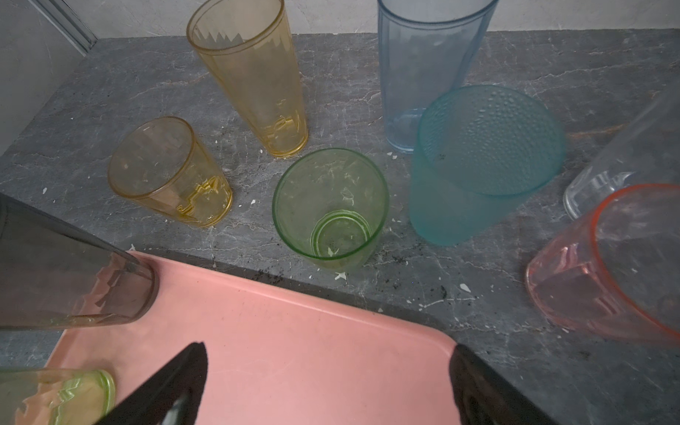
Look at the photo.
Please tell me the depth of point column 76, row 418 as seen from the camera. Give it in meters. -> 0.200
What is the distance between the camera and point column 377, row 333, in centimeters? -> 21.7
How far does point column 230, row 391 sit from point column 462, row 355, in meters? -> 0.207
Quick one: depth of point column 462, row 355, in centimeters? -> 9.5
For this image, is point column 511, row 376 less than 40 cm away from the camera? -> yes
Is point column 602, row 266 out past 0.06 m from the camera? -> yes
